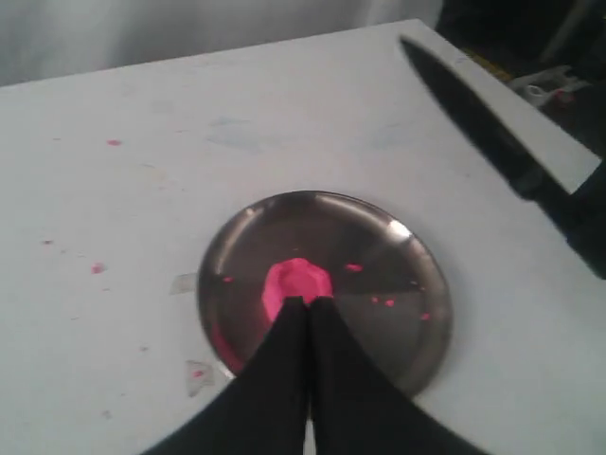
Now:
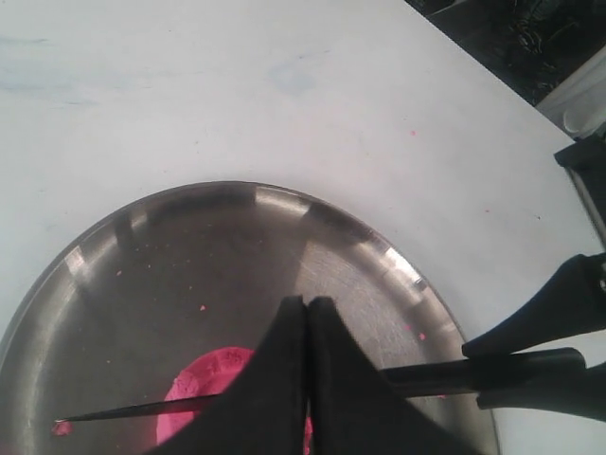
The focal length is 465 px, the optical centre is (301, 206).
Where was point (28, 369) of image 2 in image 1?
[218, 251]
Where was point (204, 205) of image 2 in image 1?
[306, 198]
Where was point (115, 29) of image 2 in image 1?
[279, 109]
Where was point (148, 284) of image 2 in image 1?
[272, 230]
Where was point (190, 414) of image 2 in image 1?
[279, 278]
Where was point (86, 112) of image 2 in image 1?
[257, 151]
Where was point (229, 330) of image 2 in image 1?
[307, 257]
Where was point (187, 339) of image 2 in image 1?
[285, 256]
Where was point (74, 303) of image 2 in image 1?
[239, 231]
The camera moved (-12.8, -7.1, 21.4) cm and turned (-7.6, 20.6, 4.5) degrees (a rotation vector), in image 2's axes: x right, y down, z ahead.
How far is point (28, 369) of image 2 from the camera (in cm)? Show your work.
In image 1: (218, 251)
Lens distortion: small
Without the rotation = (218, 251) rotated by (7.6, -20.6, -4.5) degrees = (28, 205)
Shift in y = 205 - 369 = -164 px
Pixels from centre = 205 - 206 = -1 px
Depth = (focal length * move down - pixels from centre * move ahead) / shift = (465 * (-7.1) - (-1) * 21.4) / (-164) = (-3301.5 - (-21.4)) / (-164) = -3280.1 / (-164) = 20.0 cm
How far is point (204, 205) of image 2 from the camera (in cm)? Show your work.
In image 1: (306, 198)
Lens distortion: small
Without the rotation = (306, 198) rotated by (7.6, -20.6, -4.5) degrees = (128, 139)
Shift in x = 128 - 204 = -76 px
Pixels from centre = 128 - 301 = -173 px
Depth = (focal length * move right - pixels from centre * move ahead) / shift = (465 * (-12.8) - (-173) * 21.4) / (-76) = (-5952 - (-3702.2)) / (-76) = -2249.8 / (-76) = 29.6 cm
